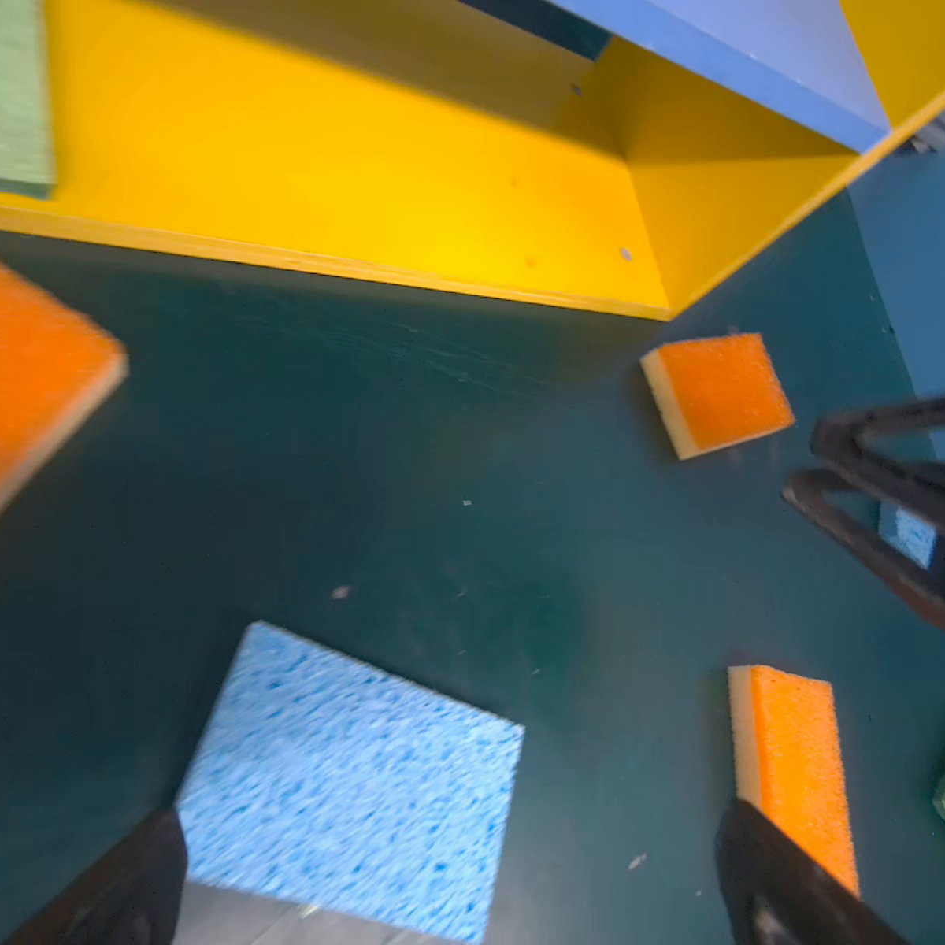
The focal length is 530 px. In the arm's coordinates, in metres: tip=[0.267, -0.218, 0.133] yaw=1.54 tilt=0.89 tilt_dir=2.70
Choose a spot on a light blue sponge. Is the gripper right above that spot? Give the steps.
Light blue sponge: pixel (348, 785)
Going straight down, the gripper lands at: (306, 763)
Error right in the picture ≈ 0.016 m
Error up in the picture ≈ -0.008 m
Picture right, in the arm's axes = (cos(yaw), sin(yaw)) = (cos(1.54), sin(1.54)) = (0.031, 1.000)
Picture up, in the arm's axes = (-sin(yaw), cos(yaw)) = (-1.000, 0.031)
Move = error right × picture right + error up × picture up = 0.016 × (0.031, 1.000) + (-0.008) × (-1.000, 0.031) = (0.008, 0.016) m
Goal = tip + move = (0.267, -0.218) + (0.008, 0.016) = (0.275, -0.202) m
Length of the move = √(0.008² + 0.016²) = 0.018 m
Lined up (within 0.02 m)? 0.018 < 0.02, so yes
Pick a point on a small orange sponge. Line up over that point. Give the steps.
Small orange sponge: pixel (716, 385)
Going straight down, the gripper lands at: (306, 763)
Error right in the picture ≈ 0.248 m
Error up in the picture ≈ 0.203 m
Picture right, in the arm's axes = (cos(yaw), sin(yaw)) = (cos(1.54), sin(1.54)) = (0.031, 1.000)
Picture up, in the arm's axes = (-sin(yaw), cos(yaw)) = (-1.000, 0.031)
Move = error right × picture right + error up × picture up = 0.248 × (0.031, 1.000) + 0.203 × (-1.000, 0.031) = (-0.195, 0.254) m
Goal = tip + move = (0.267, -0.218) + (-0.195, 0.254) = (0.072, 0.036) m
Length of the move = √((-0.195)² + 0.254²) = 0.320 m
Lined up before the move (within 0.02 m)? 0.320 ≥ 0.02, so no
